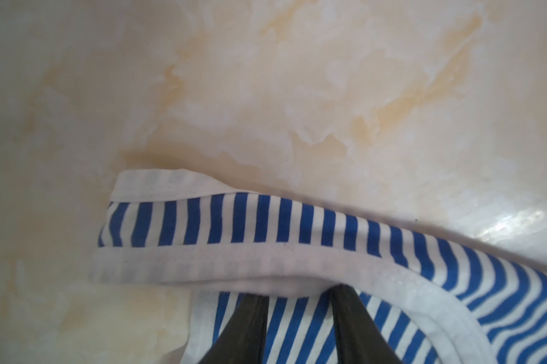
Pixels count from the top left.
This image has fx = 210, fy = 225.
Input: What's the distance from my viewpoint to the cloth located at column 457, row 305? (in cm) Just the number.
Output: 8.6
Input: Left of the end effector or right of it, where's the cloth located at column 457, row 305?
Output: right
